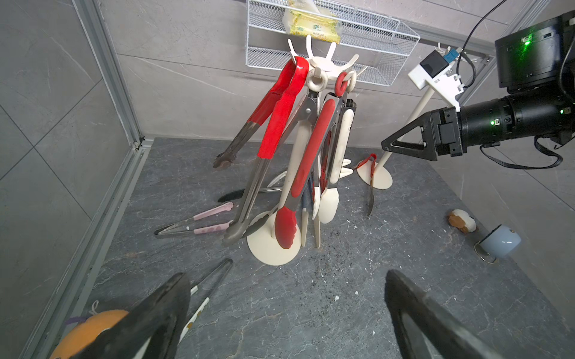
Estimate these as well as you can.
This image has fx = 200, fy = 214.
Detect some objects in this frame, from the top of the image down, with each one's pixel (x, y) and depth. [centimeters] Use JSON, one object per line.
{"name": "yellow plastic package", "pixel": [295, 22], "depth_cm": 43.6}
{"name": "white wire rack", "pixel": [389, 37], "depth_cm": 53.6}
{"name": "red kitchen tongs", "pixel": [282, 109], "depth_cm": 24.5}
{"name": "red kitchen tongs", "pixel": [263, 111], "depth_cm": 27.2}
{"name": "brown and white object", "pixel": [459, 219], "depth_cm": 64.6}
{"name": "red kitchen tongs", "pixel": [285, 223], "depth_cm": 29.3}
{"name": "pink handled tongs", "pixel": [183, 227], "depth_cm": 48.5}
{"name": "blue mug", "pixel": [503, 239], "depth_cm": 55.8}
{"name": "white utensil stand", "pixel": [263, 243], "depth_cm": 49.1}
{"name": "orange round object", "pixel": [83, 334], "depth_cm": 26.9}

